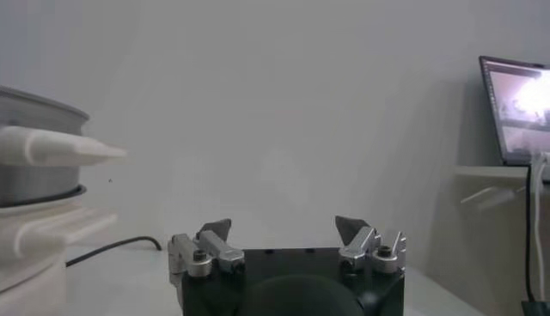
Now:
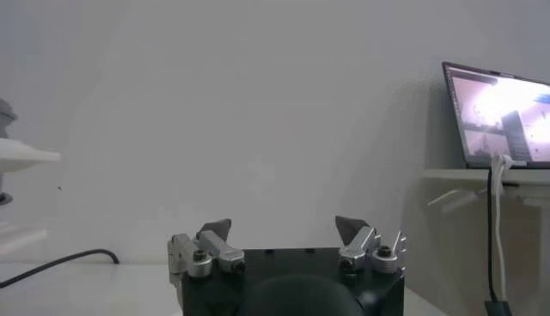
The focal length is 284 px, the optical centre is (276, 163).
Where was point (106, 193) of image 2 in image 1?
[152, 185]
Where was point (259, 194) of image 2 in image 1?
[291, 188]
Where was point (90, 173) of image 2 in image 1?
[137, 166]
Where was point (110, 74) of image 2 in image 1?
[155, 75]
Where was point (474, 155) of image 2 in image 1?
[513, 153]
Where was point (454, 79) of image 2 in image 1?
[491, 73]
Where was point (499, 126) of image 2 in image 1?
[542, 122]
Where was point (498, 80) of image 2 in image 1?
[542, 73]
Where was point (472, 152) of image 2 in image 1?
[510, 149]
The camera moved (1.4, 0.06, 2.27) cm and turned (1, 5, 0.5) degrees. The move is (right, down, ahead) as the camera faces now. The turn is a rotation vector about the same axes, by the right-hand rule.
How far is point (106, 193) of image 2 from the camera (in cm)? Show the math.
In image 1: (152, 185)
Lens distortion: small
With the camera's turn undone = (152, 185) rotated by (-1, -5, -0.5) degrees = (121, 192)
Disparity in x = 121 - 106 = 15 px
Pixels from centre = 121 - 276 = -155 px
Depth = (focal length × move right - pixels from centre × move ahead) / disparity = (284 × 1.4 - (-155) × 2.27) / 15 = (397.6 - (-351.85)) / 15 = 749.45 / 15 = 50.0 cm
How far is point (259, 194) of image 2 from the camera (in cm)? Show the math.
In image 1: (291, 188)
Lens distortion: small
With the camera's turn undone = (291, 188) rotated by (-1, -5, -0.5) degrees = (266, 193)
Disparity in x = 266 - 259 = 7 px, too small to triangulate
Depth ≈ 56.3 cm
